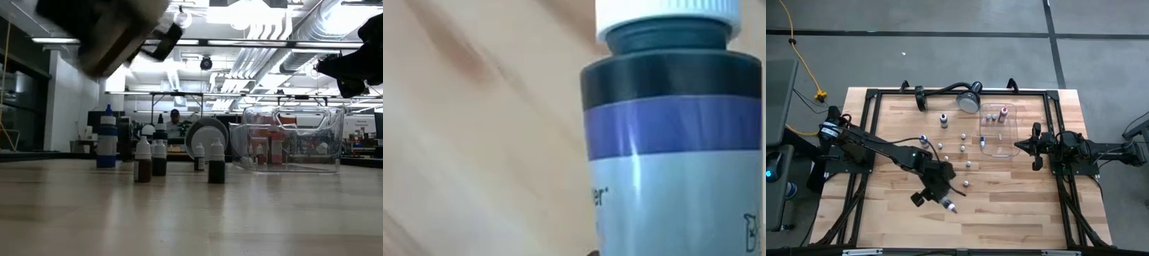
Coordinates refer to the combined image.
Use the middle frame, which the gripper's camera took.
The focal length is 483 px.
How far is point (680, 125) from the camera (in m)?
0.074
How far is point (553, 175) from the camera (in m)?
0.230
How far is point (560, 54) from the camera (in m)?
0.251
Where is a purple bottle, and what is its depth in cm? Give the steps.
Position in the image: (673, 207)
Edge pixels: (592, 194), (761, 190)
Size in the image = √((761 − 592)² + (194 − 190)²) = 169 px
Physical size ≈ 2.8 cm
Depth = focal length × physical size / size in the image = 483 × 2.8 / 169 = 8.0 cm
